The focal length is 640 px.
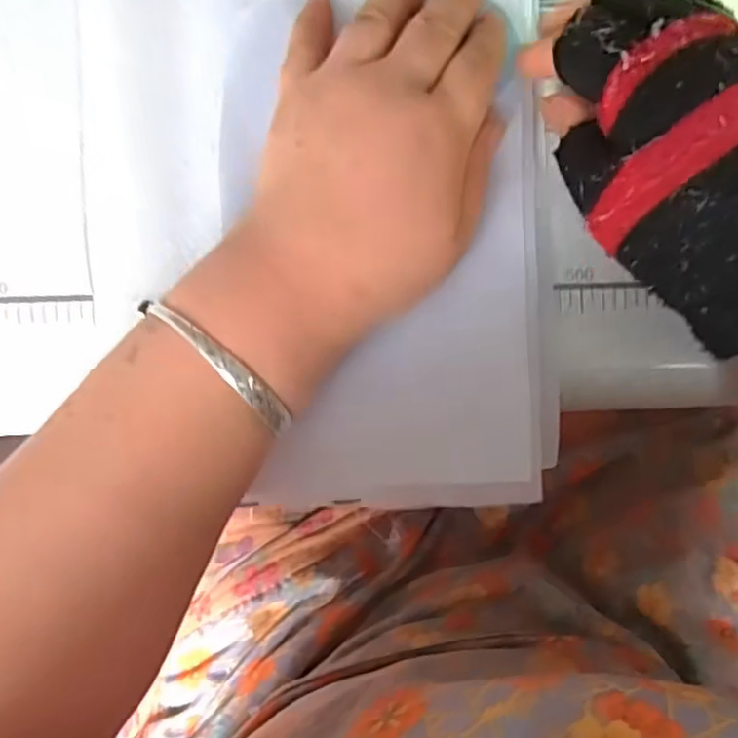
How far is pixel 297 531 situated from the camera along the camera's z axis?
0.409 meters

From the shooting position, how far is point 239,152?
30.1 centimetres

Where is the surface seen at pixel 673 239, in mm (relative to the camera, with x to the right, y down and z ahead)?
(107, -45, 221)

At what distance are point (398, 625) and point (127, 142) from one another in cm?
27.5

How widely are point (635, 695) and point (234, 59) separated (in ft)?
0.994

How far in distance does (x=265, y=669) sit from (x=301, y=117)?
0.983ft

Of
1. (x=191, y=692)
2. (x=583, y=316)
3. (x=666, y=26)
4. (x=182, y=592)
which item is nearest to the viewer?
(x=666, y=26)

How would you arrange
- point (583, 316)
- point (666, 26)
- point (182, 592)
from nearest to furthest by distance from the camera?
point (666, 26) → point (182, 592) → point (583, 316)

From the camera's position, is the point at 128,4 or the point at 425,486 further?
the point at 128,4

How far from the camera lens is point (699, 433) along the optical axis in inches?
16.33

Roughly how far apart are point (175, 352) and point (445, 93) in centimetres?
13.9

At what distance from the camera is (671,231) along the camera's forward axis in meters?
0.220

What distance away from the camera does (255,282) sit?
0.781ft

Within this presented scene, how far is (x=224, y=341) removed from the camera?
230mm

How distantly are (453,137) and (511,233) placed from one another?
0.151ft

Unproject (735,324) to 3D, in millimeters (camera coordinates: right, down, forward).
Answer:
(133, -16, 219)

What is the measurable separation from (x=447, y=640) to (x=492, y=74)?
279mm

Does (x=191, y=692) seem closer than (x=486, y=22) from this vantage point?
No

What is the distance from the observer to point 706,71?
0.211 meters

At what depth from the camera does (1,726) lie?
206mm

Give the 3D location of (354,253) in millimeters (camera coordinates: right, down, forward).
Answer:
(-3, -39, 245)

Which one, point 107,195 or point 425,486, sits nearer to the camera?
point 425,486

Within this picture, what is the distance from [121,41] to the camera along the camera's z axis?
1.012ft
